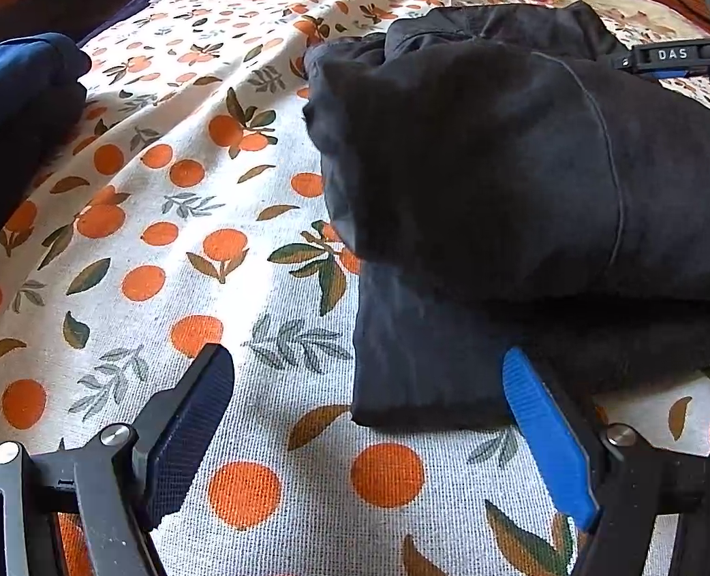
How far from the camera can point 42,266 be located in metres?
0.16

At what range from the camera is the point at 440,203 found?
9.9cm

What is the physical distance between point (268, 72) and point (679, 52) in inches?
10.75

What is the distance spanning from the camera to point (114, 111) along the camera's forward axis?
0.28 metres

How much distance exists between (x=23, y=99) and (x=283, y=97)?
19.1 cm

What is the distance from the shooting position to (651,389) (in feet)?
0.42

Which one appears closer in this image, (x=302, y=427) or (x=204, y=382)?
(x=204, y=382)

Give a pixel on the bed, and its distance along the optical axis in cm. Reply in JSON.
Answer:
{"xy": [242, 276], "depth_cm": 17.0}

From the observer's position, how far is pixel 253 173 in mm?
223

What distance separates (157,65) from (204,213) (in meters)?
0.25

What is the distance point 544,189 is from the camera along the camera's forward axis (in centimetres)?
9.6

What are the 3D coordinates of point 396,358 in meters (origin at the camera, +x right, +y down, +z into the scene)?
(0.012, 0.022, 0.126)

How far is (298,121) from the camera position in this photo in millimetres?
261

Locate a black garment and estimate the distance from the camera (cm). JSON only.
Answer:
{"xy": [548, 195], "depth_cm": 9.6}

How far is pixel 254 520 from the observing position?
0.10 m

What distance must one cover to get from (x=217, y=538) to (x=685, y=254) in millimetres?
156

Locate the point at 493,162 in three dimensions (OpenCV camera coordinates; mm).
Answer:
(35, -31, 99)
